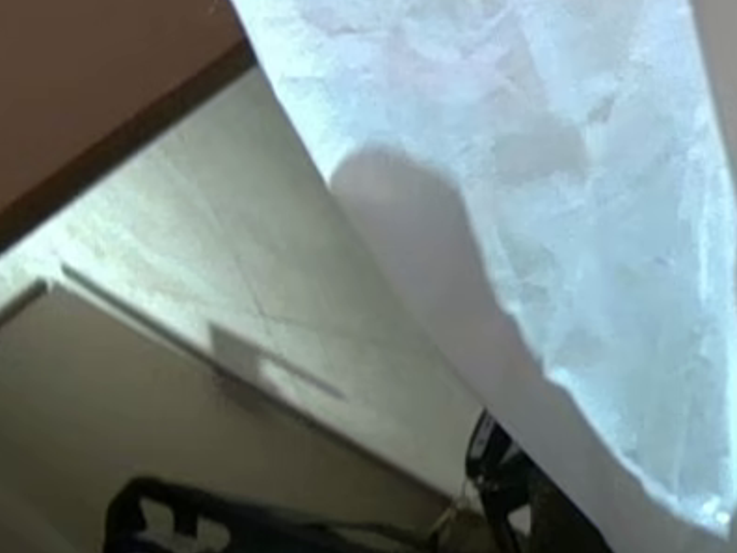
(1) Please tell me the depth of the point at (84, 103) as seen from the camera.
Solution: approximately 86.9 cm
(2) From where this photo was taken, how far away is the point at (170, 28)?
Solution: approximately 91.0 cm
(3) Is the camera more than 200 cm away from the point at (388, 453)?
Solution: no
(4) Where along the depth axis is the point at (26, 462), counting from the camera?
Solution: approximately 146.0 cm
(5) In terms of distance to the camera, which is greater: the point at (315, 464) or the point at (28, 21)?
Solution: the point at (315, 464)
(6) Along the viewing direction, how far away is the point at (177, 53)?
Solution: approximately 91.8 cm
